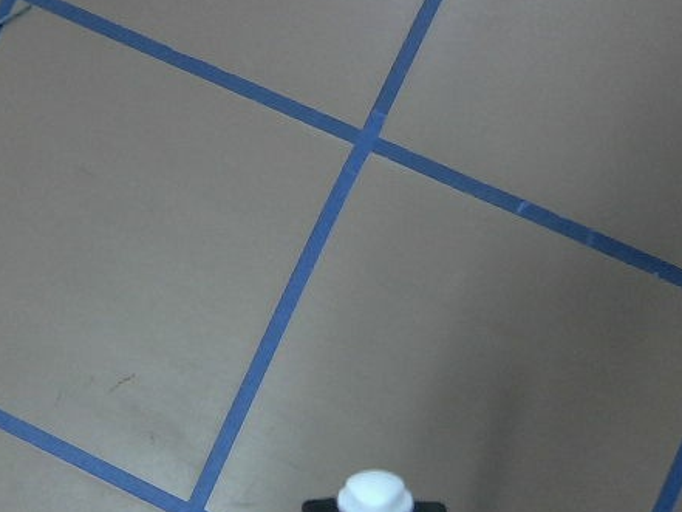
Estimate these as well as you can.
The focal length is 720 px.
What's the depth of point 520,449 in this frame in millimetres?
407

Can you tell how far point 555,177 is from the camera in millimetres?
429

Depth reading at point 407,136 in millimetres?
434

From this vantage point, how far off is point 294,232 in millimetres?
427

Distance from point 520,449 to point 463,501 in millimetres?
44

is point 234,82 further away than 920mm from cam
no

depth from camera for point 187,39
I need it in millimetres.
445

